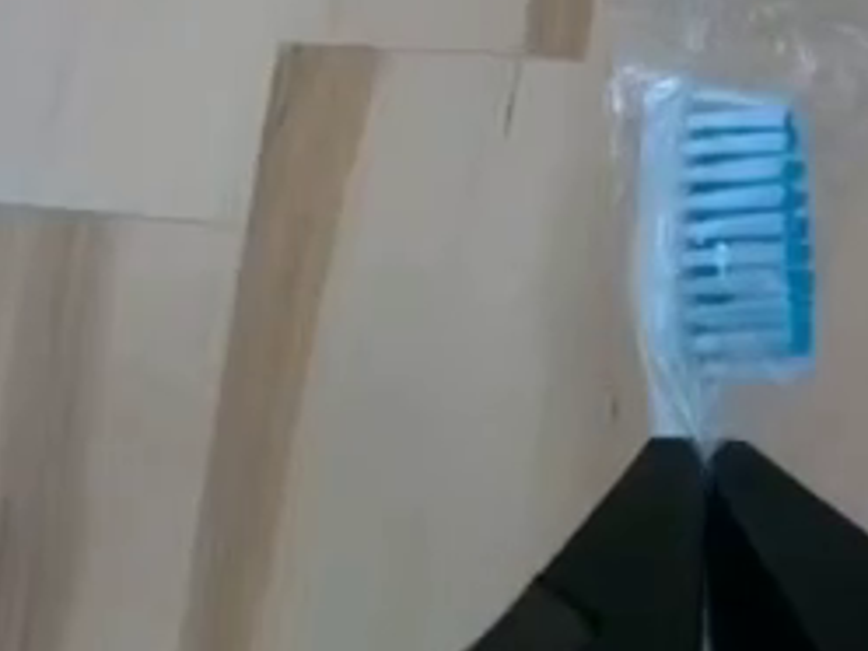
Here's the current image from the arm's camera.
required jaw opening for the blue-bristled toothbrush near (726, 246) - 0.022 m
object length the blue-bristled toothbrush near (726, 246) - 0.037 m
the blue-bristled toothbrush near (726, 246) observed depth - 0.139 m
